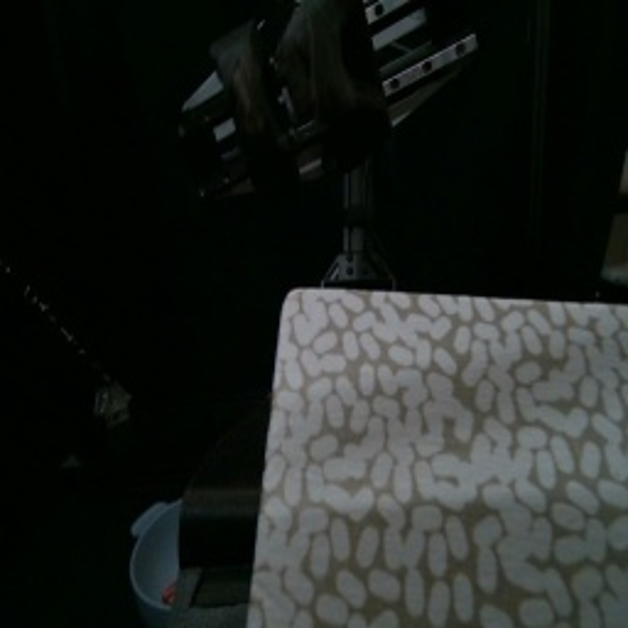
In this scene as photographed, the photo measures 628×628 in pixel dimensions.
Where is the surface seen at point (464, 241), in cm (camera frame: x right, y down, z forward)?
(26.1, -9.8, 66.6)

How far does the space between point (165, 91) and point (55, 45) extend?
16.8 cm

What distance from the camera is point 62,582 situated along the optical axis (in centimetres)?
36.9

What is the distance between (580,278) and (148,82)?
2.609ft

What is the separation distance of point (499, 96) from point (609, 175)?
0.235 meters

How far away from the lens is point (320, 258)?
2.220ft

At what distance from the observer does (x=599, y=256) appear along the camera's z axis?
69.1 cm

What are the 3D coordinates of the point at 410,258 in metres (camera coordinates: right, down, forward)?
(0.168, -0.075, 0.670)

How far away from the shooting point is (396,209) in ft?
2.141

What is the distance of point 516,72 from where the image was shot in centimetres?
61.2

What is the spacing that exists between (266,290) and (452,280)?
331 mm

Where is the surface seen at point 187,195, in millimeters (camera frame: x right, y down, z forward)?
(-217, -156, 656)

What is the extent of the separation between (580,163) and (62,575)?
860 millimetres

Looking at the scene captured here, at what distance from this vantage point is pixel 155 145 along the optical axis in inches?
25.15

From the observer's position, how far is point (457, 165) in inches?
25.22

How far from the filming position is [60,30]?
59.3 centimetres

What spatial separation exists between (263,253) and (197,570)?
2.039 feet

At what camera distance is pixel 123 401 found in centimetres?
61.5
